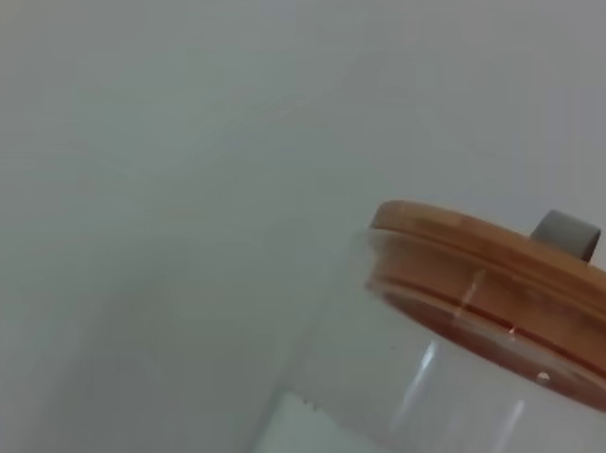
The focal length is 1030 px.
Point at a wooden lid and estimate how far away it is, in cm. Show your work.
Location: (505, 294)
Endpoints: (516, 370), (570, 255)
Size in pixels = sqrt((570 - 516)^2 + (370 - 255)^2) = 127 px
Physical size: about 4.4 cm
Depth = focal length * physical size / size in pixels = 1030 * 4.4 / 127 = 35.7 cm
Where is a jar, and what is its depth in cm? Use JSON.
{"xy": [479, 404], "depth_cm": 36.6}
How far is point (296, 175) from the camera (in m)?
0.53
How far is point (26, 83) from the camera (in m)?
0.49
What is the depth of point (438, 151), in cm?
54.3
